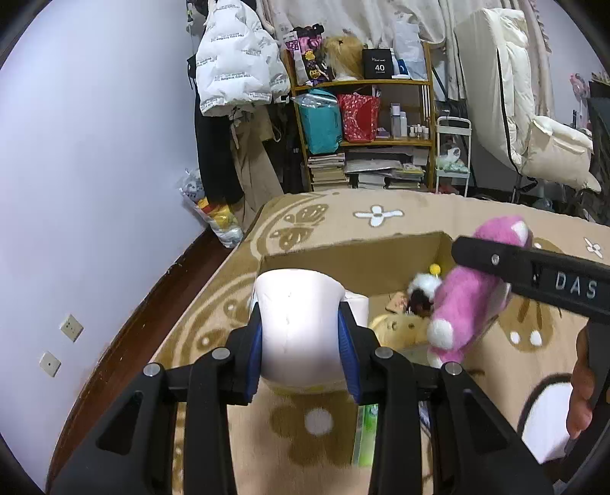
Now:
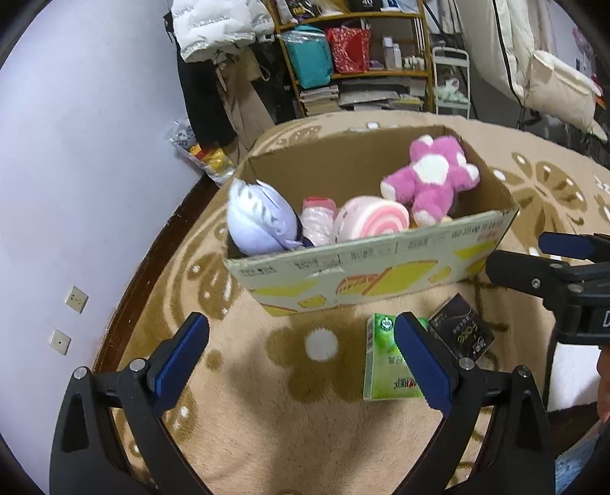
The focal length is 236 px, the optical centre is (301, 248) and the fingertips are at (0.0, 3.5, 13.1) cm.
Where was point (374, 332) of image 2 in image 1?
[364, 416]
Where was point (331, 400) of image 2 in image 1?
[324, 465]
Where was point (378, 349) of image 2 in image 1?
[366, 429]
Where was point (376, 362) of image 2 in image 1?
[364, 439]
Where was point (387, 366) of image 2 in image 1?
[372, 443]
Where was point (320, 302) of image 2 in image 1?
[320, 388]
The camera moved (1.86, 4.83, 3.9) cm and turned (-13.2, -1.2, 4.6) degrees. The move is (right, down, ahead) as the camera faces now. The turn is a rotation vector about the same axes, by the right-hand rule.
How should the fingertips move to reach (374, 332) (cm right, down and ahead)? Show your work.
Match in image 1: (364, 416)
Lens distortion: too large to triangulate
Depth: about 18.1 cm
Right of the camera: about 6.0 cm
Down from the camera: about 7.0 cm
From the fingertips = (right, down, depth) - fingertips = (6.0, 7.0, 18.1) - (0.0, 3.5, 13.1) = (6.0, 3.5, 5.0) cm
Would the fingertips close on that exact spot? no
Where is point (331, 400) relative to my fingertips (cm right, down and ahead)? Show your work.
Match in image 1: (324, 465)
Lens distortion: too large to triangulate
Depth: about 17.8 cm
Right of the camera: about 2.6 cm
Down from the camera: about 13.6 cm
From the fingertips = (right, down, depth) - fingertips = (2.6, 13.6, 17.8) - (0.0, 3.5, 13.1) = (2.6, 10.1, 4.7) cm
Would the fingertips close on that exact spot? no
